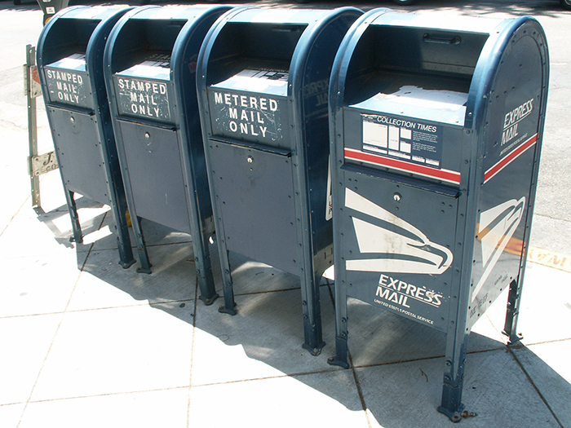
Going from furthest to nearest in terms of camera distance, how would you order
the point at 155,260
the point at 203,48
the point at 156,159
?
the point at 155,260, the point at 156,159, the point at 203,48

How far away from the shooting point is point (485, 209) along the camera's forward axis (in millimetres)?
2688

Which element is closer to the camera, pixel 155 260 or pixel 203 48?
pixel 203 48

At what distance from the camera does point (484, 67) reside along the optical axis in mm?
2350

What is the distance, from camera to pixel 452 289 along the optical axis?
9.31 feet

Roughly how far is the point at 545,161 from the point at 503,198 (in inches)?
145

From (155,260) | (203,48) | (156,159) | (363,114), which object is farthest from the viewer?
(155,260)

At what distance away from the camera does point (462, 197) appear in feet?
8.45

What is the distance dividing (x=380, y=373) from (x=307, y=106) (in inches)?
68.3

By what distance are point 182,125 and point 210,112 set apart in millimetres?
314

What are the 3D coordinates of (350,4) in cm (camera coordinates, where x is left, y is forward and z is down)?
(-182, 1509, -587)

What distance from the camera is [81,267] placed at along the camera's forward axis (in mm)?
4859

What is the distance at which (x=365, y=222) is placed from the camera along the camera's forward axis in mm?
3008

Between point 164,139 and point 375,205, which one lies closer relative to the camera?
point 375,205

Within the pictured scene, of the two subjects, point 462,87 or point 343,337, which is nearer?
point 462,87

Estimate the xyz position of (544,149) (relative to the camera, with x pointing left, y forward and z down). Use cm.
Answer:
(-304, 632, -76)

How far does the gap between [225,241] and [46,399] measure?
1540mm

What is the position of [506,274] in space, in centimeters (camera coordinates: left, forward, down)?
(-133, 324, 36)

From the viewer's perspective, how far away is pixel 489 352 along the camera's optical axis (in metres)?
3.53

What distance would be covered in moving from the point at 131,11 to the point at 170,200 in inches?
57.9

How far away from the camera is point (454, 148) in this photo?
249 centimetres

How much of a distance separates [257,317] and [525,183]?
2.10 m

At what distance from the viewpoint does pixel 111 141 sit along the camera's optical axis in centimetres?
441
